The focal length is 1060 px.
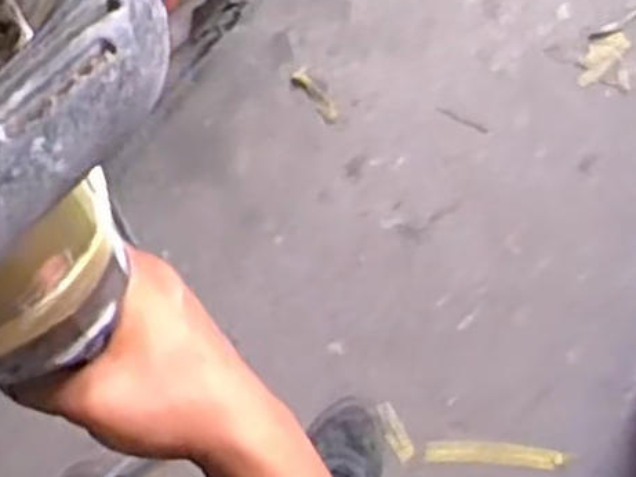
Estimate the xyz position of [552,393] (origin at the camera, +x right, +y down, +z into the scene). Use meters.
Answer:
(0.286, 0.189, 1.270)

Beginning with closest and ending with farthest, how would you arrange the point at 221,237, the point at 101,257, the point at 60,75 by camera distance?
the point at 60,75 < the point at 101,257 < the point at 221,237

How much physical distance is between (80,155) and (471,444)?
1.118 meters

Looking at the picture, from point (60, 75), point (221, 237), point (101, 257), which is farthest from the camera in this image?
point (221, 237)

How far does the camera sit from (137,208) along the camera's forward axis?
4.058ft

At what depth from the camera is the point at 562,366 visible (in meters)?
1.267

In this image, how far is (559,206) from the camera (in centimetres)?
126.4

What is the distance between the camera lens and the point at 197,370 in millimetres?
445

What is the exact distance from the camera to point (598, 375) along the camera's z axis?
1270 millimetres

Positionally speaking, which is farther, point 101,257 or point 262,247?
point 262,247

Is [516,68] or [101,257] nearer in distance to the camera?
[101,257]

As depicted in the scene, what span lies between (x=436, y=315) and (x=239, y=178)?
11.12 inches

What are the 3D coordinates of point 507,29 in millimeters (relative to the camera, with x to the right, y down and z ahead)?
(227, -252, 1265)

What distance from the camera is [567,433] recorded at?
126.8cm

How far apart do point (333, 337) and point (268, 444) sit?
2.544 feet

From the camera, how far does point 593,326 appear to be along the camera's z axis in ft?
4.163

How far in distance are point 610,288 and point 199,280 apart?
49.5 centimetres

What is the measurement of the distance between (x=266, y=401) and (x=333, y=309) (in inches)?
29.95

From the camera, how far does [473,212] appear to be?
49.34 inches

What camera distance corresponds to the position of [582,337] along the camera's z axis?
1.268 metres

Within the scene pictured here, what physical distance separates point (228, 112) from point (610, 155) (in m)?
0.461

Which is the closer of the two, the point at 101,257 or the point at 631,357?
the point at 101,257

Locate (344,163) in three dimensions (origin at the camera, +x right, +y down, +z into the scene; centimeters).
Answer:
(3.1, -8.8, 124.3)
